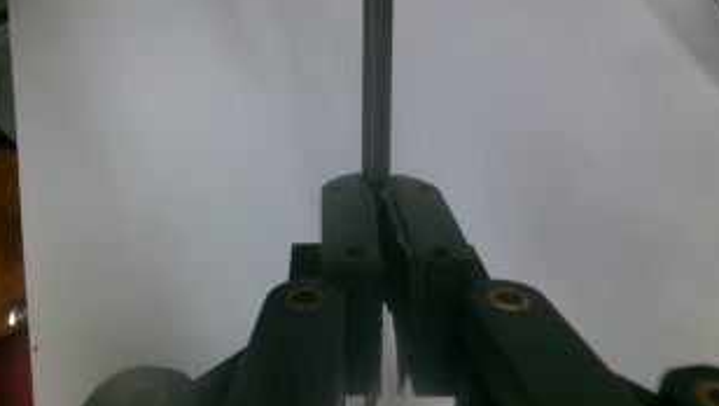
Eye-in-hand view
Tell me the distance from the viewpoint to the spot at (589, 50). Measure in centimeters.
I'd say 21.2 cm.
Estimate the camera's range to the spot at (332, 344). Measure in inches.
Its depth is about 2.5 in.
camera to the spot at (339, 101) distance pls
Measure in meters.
About 0.221 m.
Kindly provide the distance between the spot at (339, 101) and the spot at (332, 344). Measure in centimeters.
About 16.9 cm.
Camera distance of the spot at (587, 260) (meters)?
Around 0.184 m.
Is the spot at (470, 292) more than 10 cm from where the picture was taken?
No.
